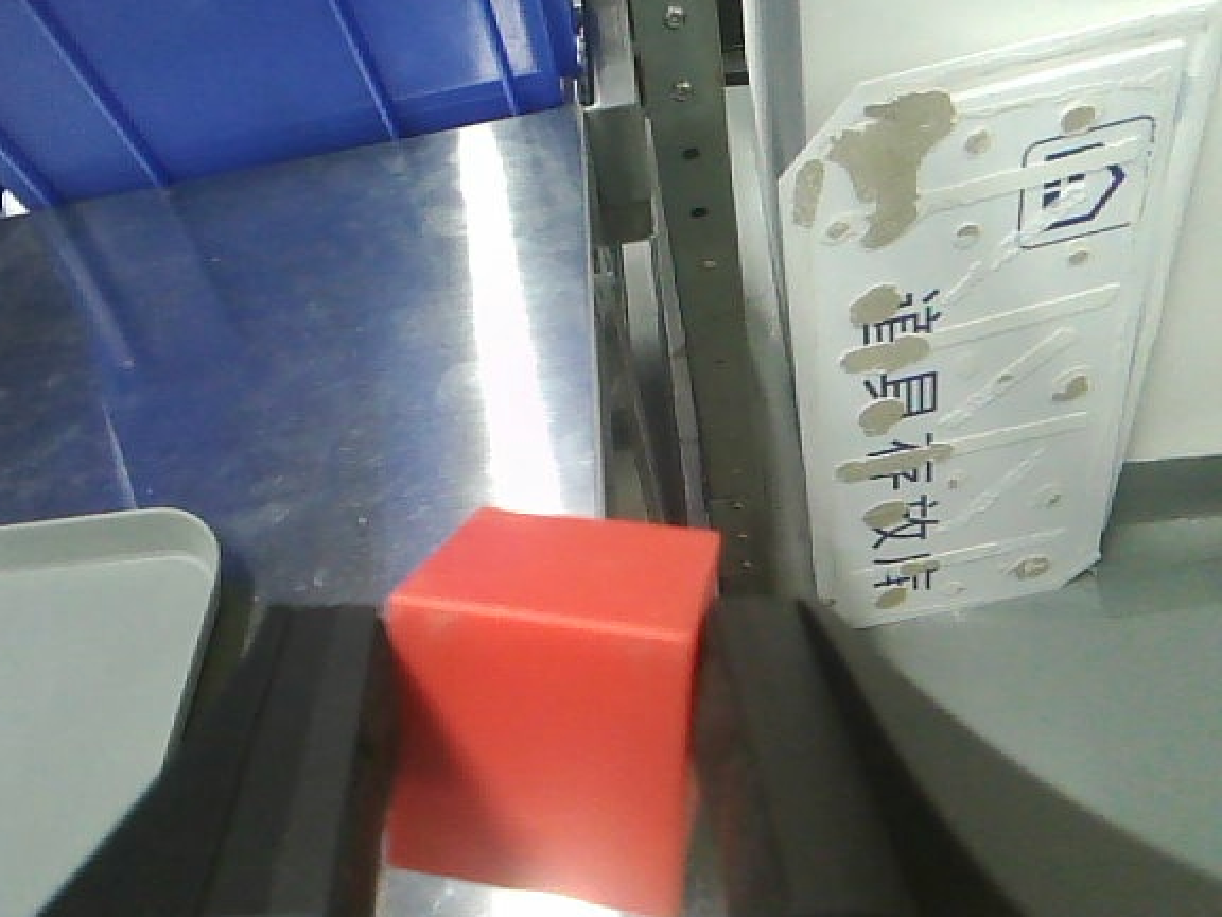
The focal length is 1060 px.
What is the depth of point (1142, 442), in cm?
103.9
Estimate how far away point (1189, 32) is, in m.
0.729
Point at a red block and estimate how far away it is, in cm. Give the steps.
Location: (544, 720)
Edge pixels: (399, 695), (692, 724)
Span in pixels = √((692 - 399)² + (724 - 695)²) = 294 px
Physical span ≈ 3.0 cm
Depth = focal length × physical span / span in pixels = 1060 × 3.0 / 294 = 10.8 cm
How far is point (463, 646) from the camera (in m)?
0.108
